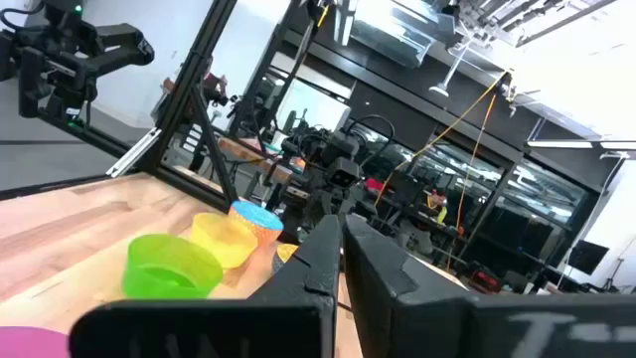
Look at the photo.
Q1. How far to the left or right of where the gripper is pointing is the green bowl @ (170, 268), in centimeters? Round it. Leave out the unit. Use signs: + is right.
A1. -21

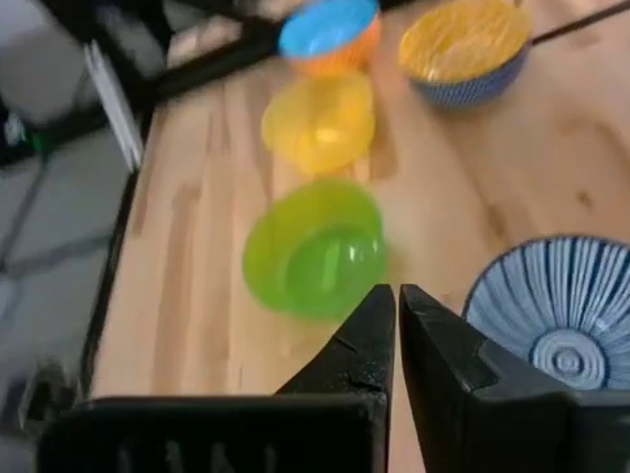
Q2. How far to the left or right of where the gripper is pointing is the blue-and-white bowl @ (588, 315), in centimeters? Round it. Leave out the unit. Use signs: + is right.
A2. 13

